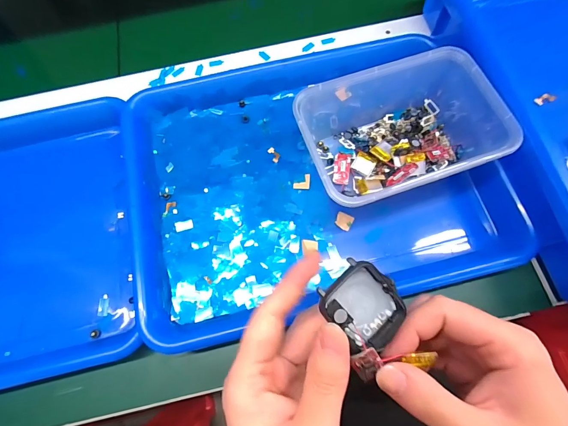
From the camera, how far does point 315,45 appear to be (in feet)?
1.184

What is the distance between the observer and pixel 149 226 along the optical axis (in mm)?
273

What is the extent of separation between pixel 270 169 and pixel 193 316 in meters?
0.150

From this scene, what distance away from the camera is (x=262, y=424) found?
14.9 centimetres

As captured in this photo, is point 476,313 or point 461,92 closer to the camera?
point 476,313

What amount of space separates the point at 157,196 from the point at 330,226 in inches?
6.52

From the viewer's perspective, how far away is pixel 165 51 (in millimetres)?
445

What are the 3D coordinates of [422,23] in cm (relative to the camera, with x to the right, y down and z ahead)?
(16.2, -22.1, 35.9)

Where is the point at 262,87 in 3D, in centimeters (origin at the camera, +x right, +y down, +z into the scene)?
(-2.3, -13.2, 32.3)

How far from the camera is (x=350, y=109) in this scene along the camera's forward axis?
325mm

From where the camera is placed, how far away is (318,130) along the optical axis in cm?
31.3

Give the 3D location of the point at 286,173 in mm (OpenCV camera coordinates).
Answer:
(3, -38, 298)

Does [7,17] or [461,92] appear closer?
[461,92]

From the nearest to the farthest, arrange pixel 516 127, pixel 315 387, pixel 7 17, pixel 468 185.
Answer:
pixel 315 387
pixel 516 127
pixel 468 185
pixel 7 17

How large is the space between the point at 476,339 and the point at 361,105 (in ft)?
0.801

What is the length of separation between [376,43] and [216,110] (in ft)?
0.589

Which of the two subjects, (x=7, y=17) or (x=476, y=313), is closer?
(x=476, y=313)

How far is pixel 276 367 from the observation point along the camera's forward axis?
0.553 feet

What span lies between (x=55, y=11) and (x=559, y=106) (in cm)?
250.0

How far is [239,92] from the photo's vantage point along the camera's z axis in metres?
0.324

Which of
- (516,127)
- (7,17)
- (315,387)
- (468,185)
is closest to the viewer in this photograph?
(315,387)

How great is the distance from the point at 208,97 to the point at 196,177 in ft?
0.293

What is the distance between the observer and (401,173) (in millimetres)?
281
